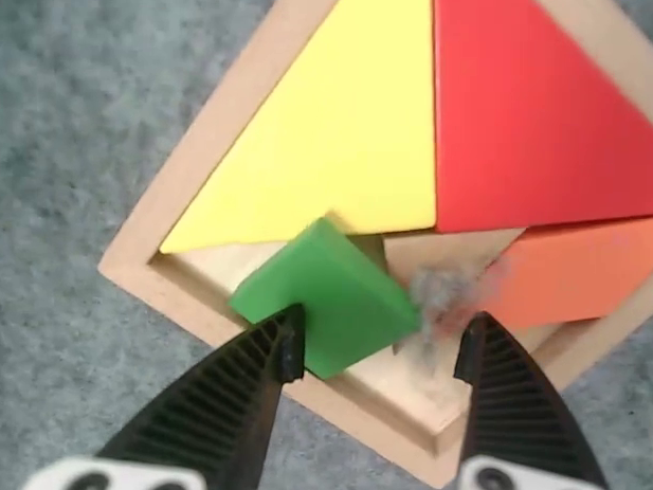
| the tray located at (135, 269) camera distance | 121 millimetres |
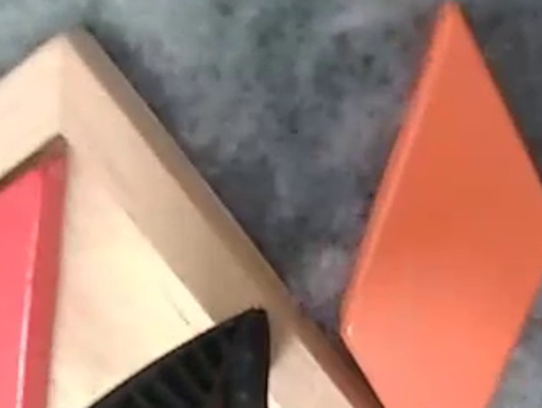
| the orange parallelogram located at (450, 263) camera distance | 110 millimetres |
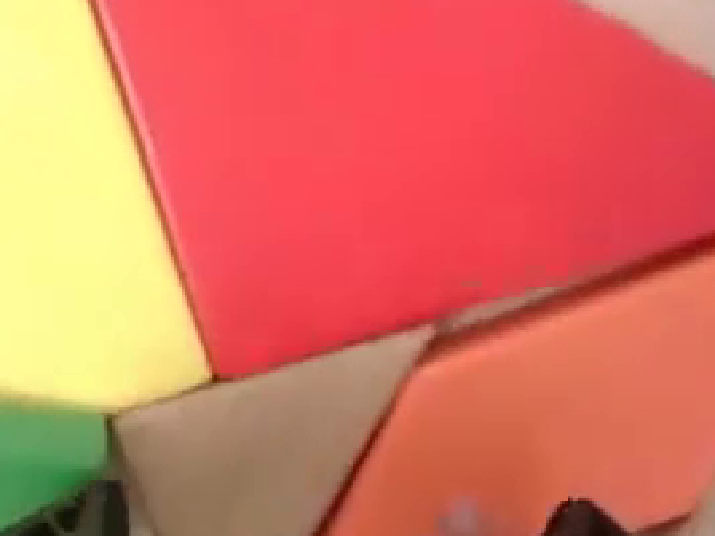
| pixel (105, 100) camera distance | 116 millimetres |
